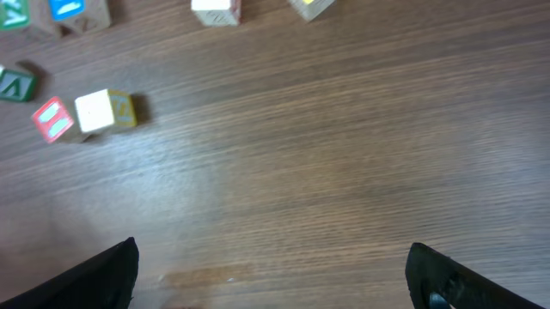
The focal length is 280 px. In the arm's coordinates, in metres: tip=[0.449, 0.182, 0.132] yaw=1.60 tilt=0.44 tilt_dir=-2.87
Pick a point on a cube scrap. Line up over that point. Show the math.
Cube scrap: at (81, 14)
Where the gripper would land: (291, 195)
Error right in the image ≈ -0.175 m
Error up in the image ≈ 0.150 m
Image right, in the arm's axes = (cos(yaw), sin(yaw)) = (cos(1.60), sin(1.60)) = (-0.029, 1.000)
Image up, in the arm's axes = (-sin(yaw), cos(yaw)) = (-1.000, -0.029)
Move = error right × image right + error up × image up = -0.175 × (-0.029, 1.000) + 0.150 × (-1.000, -0.029) = (-0.145, -0.179) m
Target = tip + move = (0.449, 0.182) + (-0.145, -0.179) = (0.304, 0.003) m
Length of the move = √((-0.145)² + (-0.179)²) = 0.230 m
Lined up before the move (within 0.02 m)? 0.230 ≥ 0.02, so no
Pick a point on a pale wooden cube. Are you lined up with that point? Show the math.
Pale wooden cube: at (26, 16)
Where the gripper would land: (291, 195)
Error right in the image ≈ -0.225 m
Error up in the image ≈ 0.151 m
Image right, in the arm's axes = (cos(yaw), sin(yaw)) = (cos(1.60), sin(1.60)) = (-0.029, 1.000)
Image up, in the arm's axes = (-sin(yaw), cos(yaw)) = (-1.000, -0.029)
Move = error right × image right + error up × image up = -0.225 × (-0.029, 1.000) + 0.151 × (-1.000, -0.029) = (-0.144, -0.229) m
Target = tip + move = (0.449, 0.182) + (-0.144, -0.229) = (0.305, -0.047) m
Length of the move = √((-0.144)² + (-0.229)²) = 0.271 m
Lined up (within 0.02 m)? 0.271 ≥ 0.02, so no
